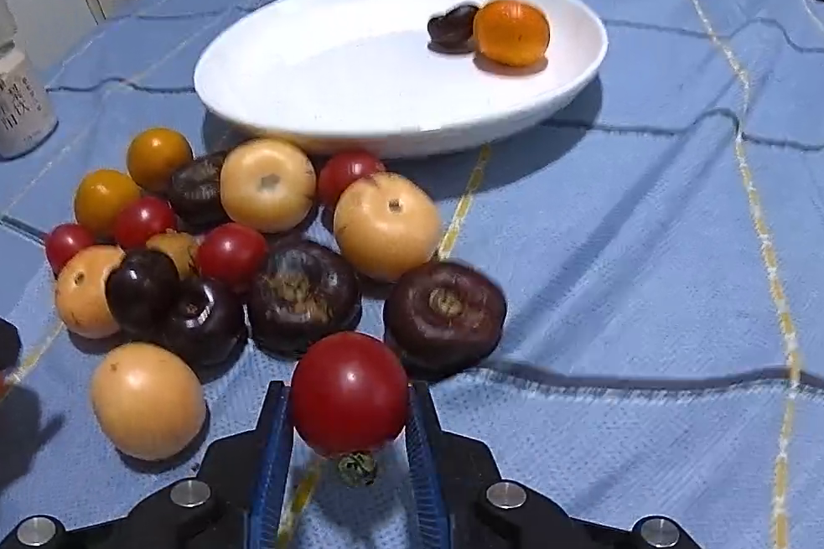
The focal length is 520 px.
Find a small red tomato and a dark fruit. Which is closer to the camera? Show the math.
Small red tomato: at (349, 385), depth: about 10.8 cm
Dark fruit: at (303, 291), depth: about 18.6 cm
Compare the depths: 10.8 < 18.6
Closer to the camera: small red tomato
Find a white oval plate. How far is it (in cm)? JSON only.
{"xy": [330, 68], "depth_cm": 33.0}
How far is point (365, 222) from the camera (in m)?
0.190
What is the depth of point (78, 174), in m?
0.317
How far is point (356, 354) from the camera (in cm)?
11.4
